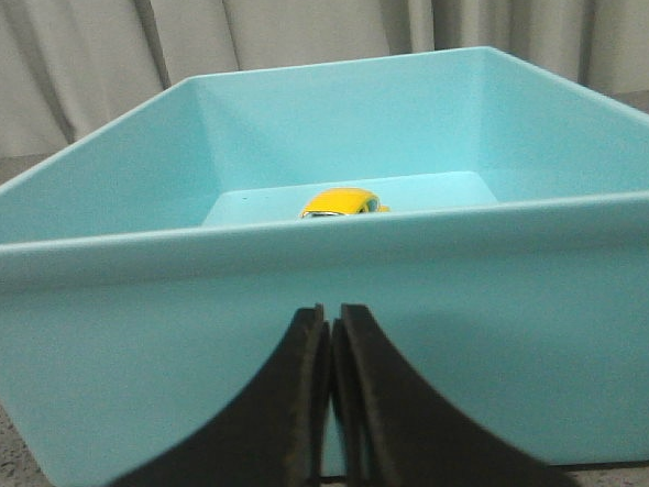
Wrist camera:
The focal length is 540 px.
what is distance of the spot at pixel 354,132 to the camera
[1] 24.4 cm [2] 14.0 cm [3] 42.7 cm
3
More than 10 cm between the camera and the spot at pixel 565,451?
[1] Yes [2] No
1
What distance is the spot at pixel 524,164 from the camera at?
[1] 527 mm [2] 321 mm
2
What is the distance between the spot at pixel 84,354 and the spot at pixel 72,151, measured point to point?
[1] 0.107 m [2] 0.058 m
1
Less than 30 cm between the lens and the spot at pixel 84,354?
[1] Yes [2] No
1
